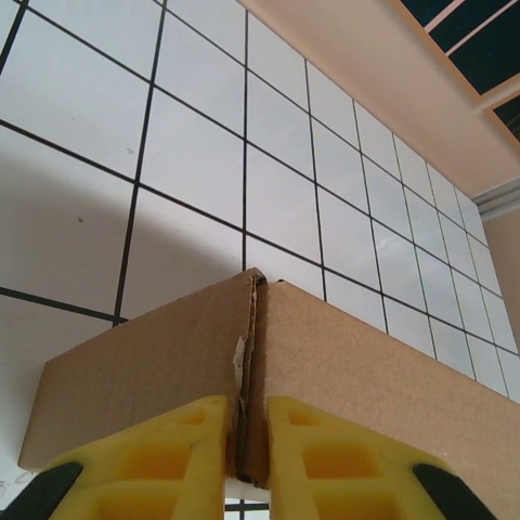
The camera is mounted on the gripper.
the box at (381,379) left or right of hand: Right.
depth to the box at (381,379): 131 millimetres.
